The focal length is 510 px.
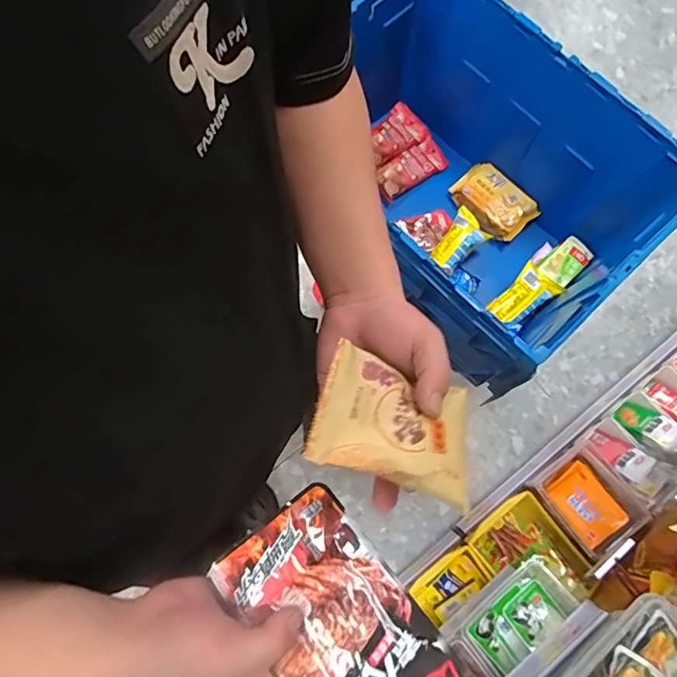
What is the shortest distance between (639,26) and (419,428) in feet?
6.890

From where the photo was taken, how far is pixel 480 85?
907mm

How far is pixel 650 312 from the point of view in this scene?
1.491 metres

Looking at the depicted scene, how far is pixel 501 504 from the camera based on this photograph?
1150 mm

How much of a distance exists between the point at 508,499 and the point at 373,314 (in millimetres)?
929

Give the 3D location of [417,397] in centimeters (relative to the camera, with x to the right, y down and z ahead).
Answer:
(5.1, 3.8, 32.8)

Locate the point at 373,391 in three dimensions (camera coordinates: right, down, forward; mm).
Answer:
(22, 34, 330)

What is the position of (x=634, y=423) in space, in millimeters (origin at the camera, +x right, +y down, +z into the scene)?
(678, 195, 1168)

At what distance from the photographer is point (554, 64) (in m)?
0.789

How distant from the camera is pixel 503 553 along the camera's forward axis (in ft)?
3.622

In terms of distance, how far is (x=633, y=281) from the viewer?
60.22 inches

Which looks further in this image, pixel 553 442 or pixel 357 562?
pixel 553 442

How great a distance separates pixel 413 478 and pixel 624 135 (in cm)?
71.9

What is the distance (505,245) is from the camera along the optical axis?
0.962 meters

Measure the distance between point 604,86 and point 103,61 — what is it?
0.790 meters

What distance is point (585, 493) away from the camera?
3.564 feet

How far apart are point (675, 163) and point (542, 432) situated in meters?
0.809

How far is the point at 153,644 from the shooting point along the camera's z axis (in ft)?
0.994

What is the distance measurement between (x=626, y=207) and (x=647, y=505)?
25.68 inches

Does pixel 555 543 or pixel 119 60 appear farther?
pixel 555 543

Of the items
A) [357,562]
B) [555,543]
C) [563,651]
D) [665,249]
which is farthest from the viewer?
[665,249]

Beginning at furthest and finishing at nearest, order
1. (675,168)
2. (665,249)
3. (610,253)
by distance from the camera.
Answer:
(665,249)
(610,253)
(675,168)

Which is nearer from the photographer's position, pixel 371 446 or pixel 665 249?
pixel 371 446
